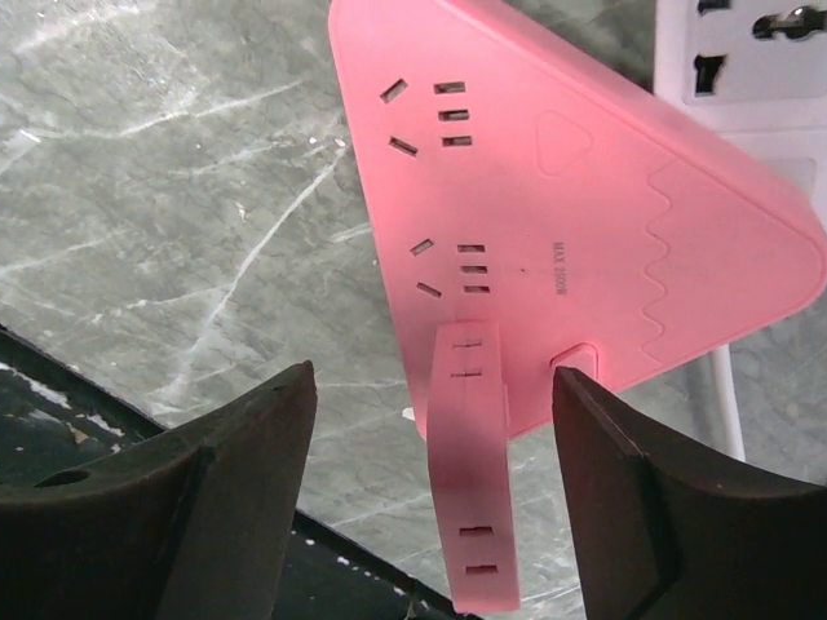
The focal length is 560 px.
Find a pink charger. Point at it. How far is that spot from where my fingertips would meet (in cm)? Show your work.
Where the fingertips would meet: pixel (435, 378), depth ≈ 14.9 cm
Pink charger: pixel (597, 244), depth ≈ 14.1 cm
Ahead = object depth - fingertip depth = 14.1 - 14.9 = -0.8 cm
Right of the fingertips ≈ 4.1 cm
Down from the fingertips ≈ -3.4 cm
Distance = √(ahead² + right² + down²) = √((-0.8)² + 4.1² + (-3.4)²) = 5.4 cm
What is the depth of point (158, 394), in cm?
20.9
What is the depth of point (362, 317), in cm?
20.3
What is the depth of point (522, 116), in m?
0.13
